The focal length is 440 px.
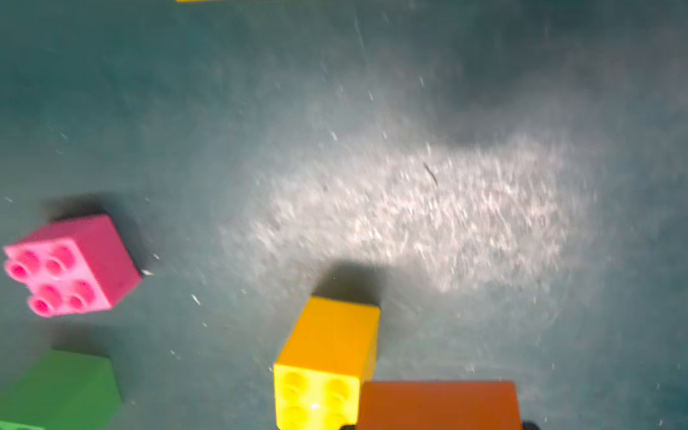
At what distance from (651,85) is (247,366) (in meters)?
0.210

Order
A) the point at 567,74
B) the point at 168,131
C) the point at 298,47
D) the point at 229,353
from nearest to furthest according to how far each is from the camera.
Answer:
the point at 567,74
the point at 298,47
the point at 168,131
the point at 229,353

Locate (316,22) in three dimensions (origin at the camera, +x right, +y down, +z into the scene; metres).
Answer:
(-0.008, -0.062, 0.153)

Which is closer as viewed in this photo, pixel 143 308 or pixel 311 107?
pixel 311 107

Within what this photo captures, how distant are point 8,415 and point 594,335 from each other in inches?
10.18

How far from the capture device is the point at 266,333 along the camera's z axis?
219 mm

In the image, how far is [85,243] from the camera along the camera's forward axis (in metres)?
0.197

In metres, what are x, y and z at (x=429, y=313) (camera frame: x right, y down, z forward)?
(0.039, 0.040, 0.192)

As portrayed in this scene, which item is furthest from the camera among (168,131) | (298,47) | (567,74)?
(168,131)

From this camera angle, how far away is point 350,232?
0.184 metres

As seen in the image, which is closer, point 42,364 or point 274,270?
point 274,270

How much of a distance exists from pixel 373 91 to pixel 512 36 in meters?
0.051

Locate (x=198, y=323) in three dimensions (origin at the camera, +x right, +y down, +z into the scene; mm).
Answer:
(-67, 48, 227)

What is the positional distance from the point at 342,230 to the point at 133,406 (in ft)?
0.538

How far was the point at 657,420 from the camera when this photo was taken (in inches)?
7.31

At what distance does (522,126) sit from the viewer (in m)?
0.148

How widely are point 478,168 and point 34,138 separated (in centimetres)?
17.9

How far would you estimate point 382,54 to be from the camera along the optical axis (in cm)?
15.1

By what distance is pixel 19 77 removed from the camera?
193 mm

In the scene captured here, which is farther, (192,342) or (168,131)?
(192,342)

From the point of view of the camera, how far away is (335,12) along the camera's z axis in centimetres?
15.0

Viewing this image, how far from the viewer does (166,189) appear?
19.8 centimetres
